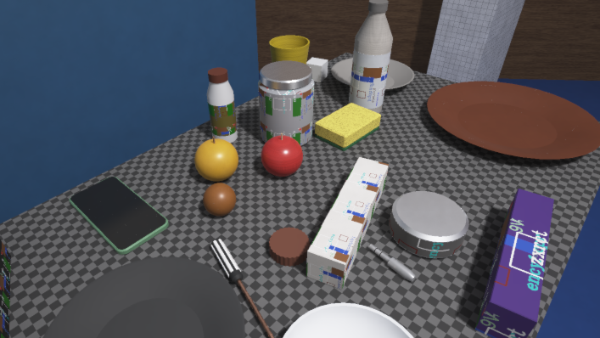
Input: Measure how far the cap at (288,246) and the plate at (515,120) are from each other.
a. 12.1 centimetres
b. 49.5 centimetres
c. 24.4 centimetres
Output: b
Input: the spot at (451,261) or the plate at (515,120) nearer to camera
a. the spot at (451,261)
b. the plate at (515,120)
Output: a
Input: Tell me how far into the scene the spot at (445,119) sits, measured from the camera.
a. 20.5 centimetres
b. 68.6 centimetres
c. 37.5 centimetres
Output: b
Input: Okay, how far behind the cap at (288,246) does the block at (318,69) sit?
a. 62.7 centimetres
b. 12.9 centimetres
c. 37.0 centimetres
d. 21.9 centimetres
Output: c
